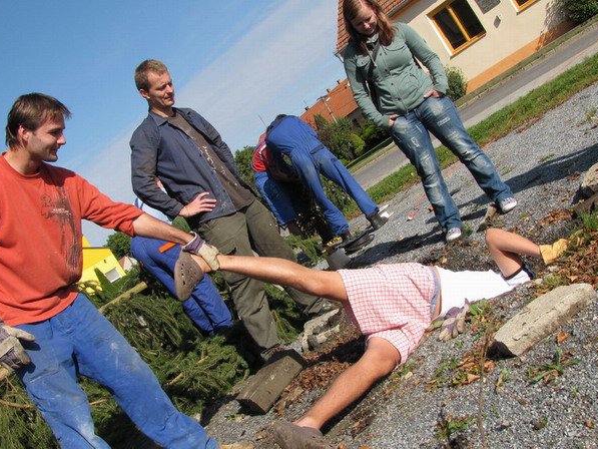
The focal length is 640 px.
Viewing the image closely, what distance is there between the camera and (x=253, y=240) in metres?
5.56

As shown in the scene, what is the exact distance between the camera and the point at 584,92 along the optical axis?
32.7 feet

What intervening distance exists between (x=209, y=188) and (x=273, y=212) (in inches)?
106

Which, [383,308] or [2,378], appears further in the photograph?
[2,378]

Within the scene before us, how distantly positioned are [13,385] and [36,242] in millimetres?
2095

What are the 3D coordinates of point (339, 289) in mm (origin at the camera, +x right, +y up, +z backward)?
(238, -383, -3796)

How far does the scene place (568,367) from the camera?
2778 mm

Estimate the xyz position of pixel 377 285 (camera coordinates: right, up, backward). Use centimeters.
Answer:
(46, -36, -380)

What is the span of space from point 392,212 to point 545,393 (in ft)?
23.6

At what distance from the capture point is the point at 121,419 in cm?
549

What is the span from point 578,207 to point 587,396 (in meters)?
2.47

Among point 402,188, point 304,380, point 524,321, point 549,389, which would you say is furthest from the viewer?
point 402,188

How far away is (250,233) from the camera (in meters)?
5.54

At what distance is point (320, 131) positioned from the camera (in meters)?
33.8

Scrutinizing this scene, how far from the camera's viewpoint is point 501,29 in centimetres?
2447

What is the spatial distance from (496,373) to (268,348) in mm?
2635

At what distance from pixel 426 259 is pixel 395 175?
8.80 m

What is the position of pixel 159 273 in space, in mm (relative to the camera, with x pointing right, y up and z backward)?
(-1350, -471, -6180)

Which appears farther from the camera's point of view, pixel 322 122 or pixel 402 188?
pixel 322 122

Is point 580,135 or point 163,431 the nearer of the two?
point 163,431

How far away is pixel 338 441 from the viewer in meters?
3.38

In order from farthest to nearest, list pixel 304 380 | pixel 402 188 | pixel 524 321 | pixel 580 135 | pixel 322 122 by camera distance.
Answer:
pixel 322 122 → pixel 402 188 → pixel 580 135 → pixel 304 380 → pixel 524 321

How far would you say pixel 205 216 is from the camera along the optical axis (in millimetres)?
5230
